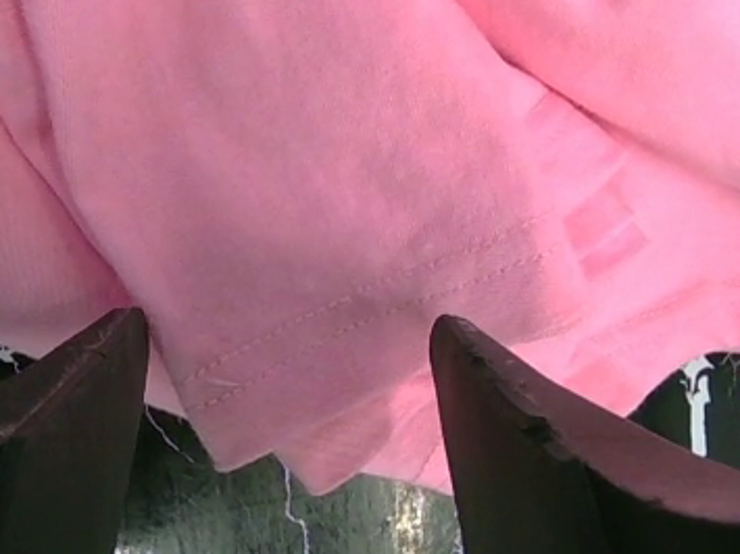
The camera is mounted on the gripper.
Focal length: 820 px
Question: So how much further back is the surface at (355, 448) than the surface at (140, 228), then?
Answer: approximately 0.030 m

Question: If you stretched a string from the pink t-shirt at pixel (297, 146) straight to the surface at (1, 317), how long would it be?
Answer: approximately 0.063 m

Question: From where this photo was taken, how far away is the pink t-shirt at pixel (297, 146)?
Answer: approximately 0.144 m

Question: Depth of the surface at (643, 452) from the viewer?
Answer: approximately 0.089 m

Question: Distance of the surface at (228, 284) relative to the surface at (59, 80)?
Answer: approximately 0.047 m

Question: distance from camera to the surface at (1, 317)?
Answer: approximately 0.145 m

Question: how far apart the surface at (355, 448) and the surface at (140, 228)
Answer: approximately 0.066 m

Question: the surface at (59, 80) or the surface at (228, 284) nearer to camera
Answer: the surface at (59, 80)

